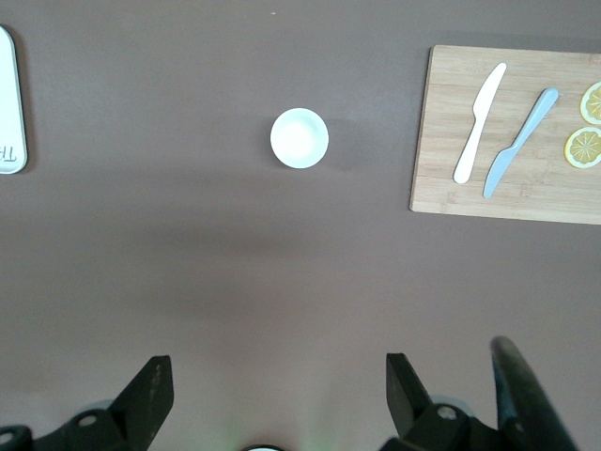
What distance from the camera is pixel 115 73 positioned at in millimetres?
537

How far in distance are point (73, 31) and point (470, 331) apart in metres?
0.776

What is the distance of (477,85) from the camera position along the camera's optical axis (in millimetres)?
509

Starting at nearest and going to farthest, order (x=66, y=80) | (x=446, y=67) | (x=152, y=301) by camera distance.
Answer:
(x=446, y=67) → (x=66, y=80) → (x=152, y=301)

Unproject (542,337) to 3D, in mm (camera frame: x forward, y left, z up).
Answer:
(608, -404, -187)

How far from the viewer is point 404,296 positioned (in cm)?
60.0

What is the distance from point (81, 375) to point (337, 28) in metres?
0.736

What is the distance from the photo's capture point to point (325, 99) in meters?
0.532

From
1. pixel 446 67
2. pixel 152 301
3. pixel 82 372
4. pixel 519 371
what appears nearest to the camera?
pixel 519 371

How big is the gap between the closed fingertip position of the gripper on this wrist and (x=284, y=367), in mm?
515

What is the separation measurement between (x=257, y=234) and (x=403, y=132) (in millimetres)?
273

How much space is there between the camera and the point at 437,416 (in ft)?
0.335

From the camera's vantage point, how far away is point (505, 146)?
52.8cm

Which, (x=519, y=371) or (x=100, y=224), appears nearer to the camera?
(x=519, y=371)

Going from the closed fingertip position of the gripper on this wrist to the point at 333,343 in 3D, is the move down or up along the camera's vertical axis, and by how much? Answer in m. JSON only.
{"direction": "down", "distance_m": 0.141}

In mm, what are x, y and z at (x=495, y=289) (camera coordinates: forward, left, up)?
(591, -315, -103)

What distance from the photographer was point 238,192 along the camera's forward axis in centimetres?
57.1

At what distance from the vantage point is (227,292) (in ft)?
2.010

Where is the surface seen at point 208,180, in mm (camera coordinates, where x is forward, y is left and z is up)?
(569, 148, 72)

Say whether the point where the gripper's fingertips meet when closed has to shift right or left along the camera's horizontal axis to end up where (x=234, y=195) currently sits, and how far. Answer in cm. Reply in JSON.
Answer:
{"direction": "left", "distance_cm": 9.7}

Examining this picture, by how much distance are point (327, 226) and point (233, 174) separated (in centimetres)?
16.8

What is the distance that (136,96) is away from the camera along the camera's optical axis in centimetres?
54.3

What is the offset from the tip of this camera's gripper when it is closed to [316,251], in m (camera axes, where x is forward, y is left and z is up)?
(0.425, -0.034, 0.020)

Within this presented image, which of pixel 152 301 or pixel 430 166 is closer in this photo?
pixel 430 166

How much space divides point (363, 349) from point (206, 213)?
35.2cm

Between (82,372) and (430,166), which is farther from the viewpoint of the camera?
(82,372)

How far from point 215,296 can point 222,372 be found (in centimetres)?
14.8
